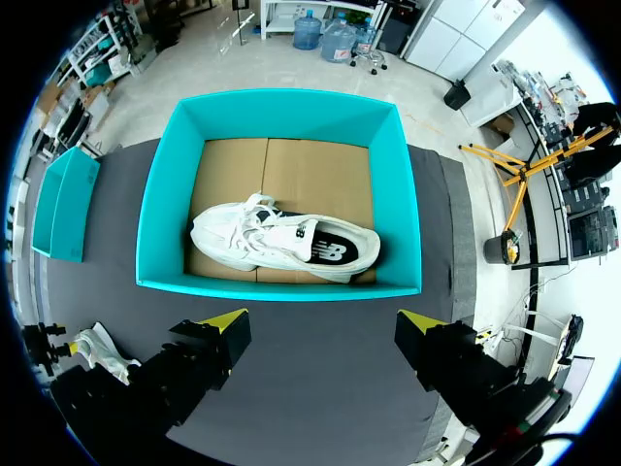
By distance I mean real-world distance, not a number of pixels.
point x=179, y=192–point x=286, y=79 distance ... 1635 millimetres
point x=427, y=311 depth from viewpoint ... 375 millimetres
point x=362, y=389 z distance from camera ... 329 millimetres
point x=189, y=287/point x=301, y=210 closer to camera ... point x=189, y=287
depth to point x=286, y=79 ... 1312 millimetres
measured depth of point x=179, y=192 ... 283 millimetres
